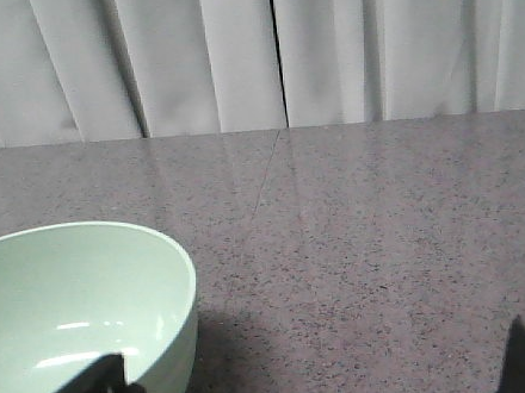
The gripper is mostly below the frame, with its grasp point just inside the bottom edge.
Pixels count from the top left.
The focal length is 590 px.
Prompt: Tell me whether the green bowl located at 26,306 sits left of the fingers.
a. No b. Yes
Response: b. Yes

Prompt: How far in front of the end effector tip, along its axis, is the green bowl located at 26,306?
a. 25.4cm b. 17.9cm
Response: a. 25.4cm

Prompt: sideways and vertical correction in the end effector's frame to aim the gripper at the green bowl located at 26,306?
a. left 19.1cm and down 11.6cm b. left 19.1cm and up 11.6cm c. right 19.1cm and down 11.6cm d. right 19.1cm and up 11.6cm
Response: a. left 19.1cm and down 11.6cm

